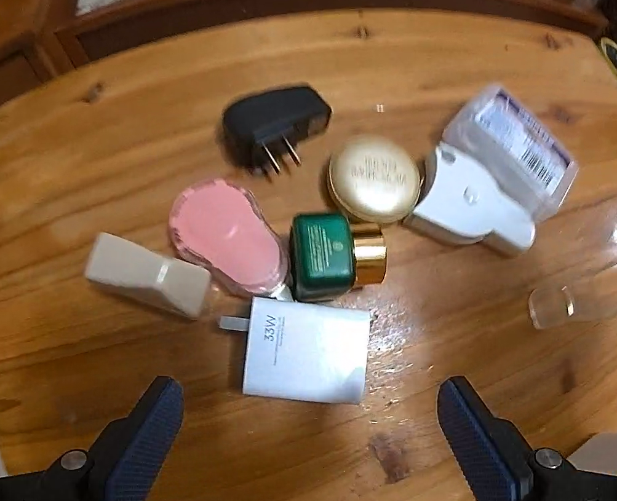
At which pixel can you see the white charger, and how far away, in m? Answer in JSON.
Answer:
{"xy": [306, 356], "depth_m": 0.160}

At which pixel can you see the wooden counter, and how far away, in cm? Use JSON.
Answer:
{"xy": [428, 73], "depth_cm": 24.9}

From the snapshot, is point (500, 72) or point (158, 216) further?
point (500, 72)

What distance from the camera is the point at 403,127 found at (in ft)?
0.759

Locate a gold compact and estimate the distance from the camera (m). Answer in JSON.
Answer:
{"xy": [374, 179], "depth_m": 0.199}

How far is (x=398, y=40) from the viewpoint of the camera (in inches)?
10.06

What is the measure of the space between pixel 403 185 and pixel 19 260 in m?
0.229

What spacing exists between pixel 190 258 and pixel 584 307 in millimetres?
257

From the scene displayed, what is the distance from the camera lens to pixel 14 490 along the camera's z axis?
0.053 metres

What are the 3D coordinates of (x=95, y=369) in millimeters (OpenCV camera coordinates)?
(-114, 61, 171)

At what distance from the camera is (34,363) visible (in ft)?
0.544

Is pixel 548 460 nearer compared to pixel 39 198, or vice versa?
pixel 548 460

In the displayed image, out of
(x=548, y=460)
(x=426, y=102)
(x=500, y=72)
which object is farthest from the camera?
(x=500, y=72)

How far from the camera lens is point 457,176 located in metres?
0.204

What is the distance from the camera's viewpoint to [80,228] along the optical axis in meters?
0.190

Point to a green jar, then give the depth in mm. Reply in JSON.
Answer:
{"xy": [326, 257], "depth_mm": 162}

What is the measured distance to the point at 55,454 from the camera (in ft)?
0.503

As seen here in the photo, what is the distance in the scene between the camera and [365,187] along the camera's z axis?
0.646 feet

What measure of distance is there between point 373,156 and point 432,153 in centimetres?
3.9

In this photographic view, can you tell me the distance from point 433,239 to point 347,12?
0.637 ft

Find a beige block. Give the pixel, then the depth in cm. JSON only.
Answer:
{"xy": [149, 276], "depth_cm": 14.6}

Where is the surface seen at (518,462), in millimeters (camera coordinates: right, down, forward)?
(48, 47, 66)

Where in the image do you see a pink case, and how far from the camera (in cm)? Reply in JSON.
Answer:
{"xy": [226, 239], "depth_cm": 18.2}
